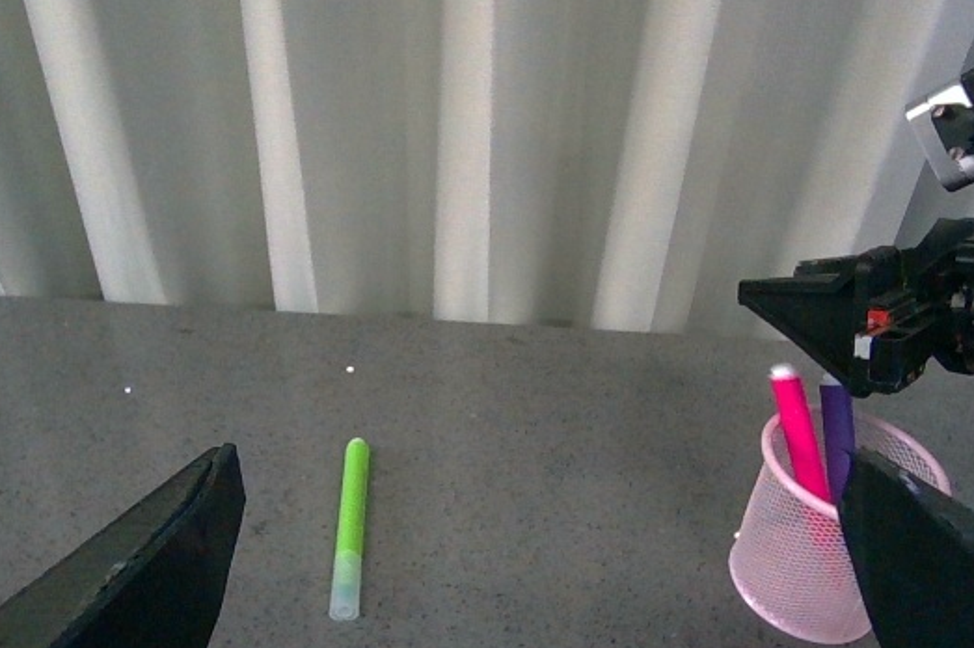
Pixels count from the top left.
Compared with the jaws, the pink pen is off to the right.
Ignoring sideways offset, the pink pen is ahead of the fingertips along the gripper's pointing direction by 22.6 centimetres.
